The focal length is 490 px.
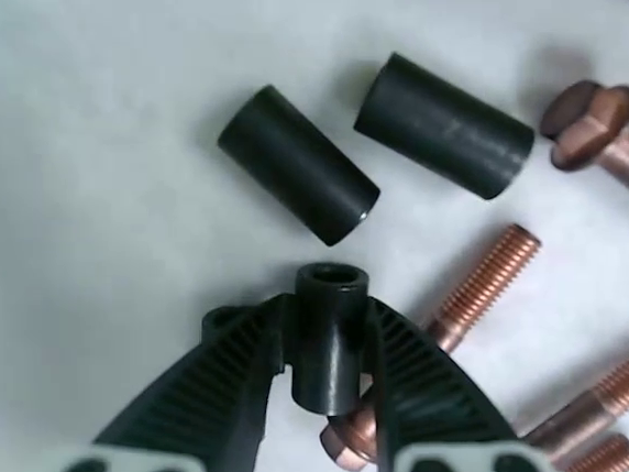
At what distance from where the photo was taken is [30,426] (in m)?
0.142

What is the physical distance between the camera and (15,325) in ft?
0.430

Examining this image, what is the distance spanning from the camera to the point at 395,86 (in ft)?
0.294

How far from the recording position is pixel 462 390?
91 mm

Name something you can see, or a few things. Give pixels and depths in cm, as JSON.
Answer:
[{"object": "black sleeve", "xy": [331, 292], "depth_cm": 10.8}]

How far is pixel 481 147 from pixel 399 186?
0.078 feet

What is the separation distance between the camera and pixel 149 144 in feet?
0.369

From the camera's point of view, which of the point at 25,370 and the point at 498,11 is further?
the point at 25,370

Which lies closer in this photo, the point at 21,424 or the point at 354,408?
the point at 354,408

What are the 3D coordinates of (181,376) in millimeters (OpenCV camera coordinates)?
(-26, 28, 98)

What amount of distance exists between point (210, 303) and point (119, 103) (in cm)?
5.0

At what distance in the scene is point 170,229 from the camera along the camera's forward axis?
0.390 feet

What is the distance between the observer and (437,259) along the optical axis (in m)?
0.116

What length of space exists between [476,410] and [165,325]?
7.8cm

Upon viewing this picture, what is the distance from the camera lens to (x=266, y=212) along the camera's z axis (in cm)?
11.6

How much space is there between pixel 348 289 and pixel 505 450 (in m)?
0.044

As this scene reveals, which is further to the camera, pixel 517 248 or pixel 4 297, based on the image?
pixel 4 297

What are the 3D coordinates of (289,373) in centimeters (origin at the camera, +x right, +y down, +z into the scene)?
(-0.6, 3.6, 12.9)
